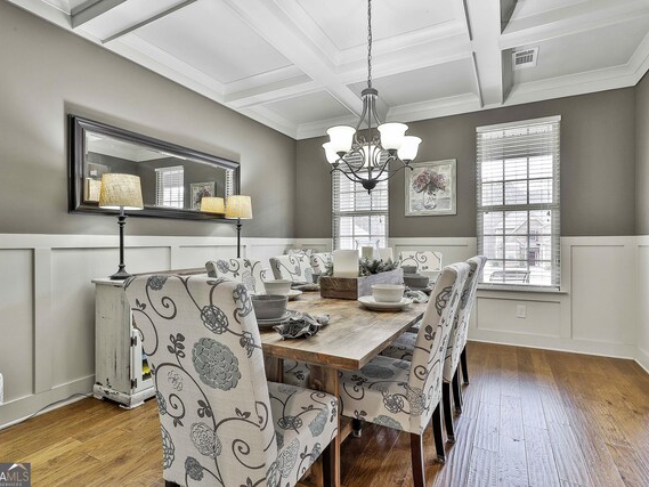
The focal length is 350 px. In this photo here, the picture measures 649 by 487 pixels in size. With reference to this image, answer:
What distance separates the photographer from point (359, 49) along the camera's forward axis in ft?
9.43

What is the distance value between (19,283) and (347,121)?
11.6 ft

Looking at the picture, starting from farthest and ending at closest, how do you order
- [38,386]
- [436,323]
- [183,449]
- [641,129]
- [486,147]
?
[486,147] → [641,129] → [38,386] → [436,323] → [183,449]

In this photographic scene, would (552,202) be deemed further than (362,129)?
No

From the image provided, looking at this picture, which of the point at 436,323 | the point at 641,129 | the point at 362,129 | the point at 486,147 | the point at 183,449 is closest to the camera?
the point at 183,449

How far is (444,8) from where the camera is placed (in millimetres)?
2366

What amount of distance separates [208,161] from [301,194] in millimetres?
1646

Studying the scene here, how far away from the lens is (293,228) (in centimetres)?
481

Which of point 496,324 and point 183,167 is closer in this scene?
point 183,167

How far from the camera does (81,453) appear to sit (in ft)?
5.87

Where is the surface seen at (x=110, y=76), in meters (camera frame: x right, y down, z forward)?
(-1.56, -1.21, 2.56)

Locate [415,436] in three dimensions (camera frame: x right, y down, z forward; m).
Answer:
(0.37, 0.78, 1.44)

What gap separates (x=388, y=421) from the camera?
144 centimetres

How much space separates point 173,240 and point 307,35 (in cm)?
194

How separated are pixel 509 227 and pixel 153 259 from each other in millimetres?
3386

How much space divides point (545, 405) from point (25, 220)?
11.4 feet

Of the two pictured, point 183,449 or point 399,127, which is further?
point 399,127

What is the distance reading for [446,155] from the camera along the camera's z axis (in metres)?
3.91

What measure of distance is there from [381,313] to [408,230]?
8.37ft

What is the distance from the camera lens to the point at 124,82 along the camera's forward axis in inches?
105

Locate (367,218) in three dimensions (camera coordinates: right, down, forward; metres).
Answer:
(0.54, -0.31, 4.38)

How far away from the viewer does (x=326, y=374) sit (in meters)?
1.36

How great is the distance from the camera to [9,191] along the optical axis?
2065mm
